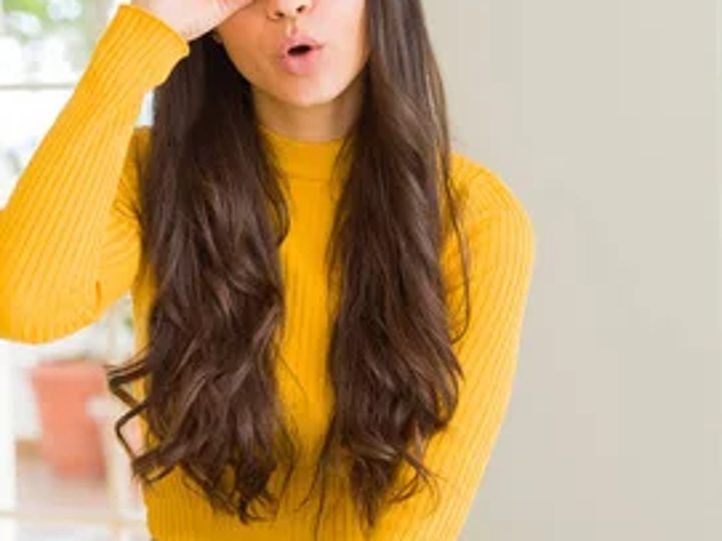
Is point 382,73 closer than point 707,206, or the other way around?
point 382,73

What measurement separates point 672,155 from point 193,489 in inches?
36.3

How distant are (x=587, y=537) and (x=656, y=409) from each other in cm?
20

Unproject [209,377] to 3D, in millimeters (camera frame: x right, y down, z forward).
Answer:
(-133, 94, 1616)

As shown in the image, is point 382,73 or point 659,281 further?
point 659,281

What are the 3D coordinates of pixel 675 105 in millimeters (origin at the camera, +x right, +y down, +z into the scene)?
(401, -211, 2308)

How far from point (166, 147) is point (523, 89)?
780 millimetres

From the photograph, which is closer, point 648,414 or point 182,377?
point 182,377

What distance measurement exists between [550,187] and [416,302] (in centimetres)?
79

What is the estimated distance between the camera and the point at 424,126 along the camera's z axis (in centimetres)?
167

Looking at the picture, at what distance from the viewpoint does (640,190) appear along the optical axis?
7.66 feet

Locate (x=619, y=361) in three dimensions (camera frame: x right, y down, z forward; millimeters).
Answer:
(335, 118, 2355)

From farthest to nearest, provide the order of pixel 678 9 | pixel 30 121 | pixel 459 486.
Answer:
1. pixel 30 121
2. pixel 678 9
3. pixel 459 486

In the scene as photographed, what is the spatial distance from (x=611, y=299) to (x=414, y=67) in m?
0.76

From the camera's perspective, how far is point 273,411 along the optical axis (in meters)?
1.62

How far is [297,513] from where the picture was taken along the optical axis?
166 centimetres

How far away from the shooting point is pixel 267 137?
1.75m

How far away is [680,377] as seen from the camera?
233 centimetres

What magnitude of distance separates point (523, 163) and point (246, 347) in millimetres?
849

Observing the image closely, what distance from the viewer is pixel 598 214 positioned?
2352 millimetres

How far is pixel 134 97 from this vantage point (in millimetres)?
1582

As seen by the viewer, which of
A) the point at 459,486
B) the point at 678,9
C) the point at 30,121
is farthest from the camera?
the point at 30,121

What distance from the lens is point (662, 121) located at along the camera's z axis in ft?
7.60
